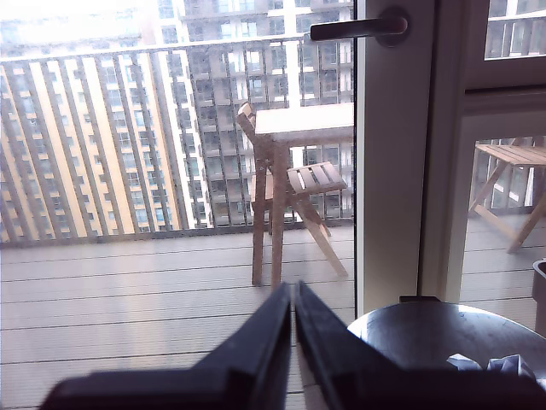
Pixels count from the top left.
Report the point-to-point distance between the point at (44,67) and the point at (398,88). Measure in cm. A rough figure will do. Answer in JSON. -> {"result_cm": 60}
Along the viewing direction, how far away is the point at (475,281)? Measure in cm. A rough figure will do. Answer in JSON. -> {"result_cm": 70}
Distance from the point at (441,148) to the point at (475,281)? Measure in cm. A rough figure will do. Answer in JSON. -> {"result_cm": 26}
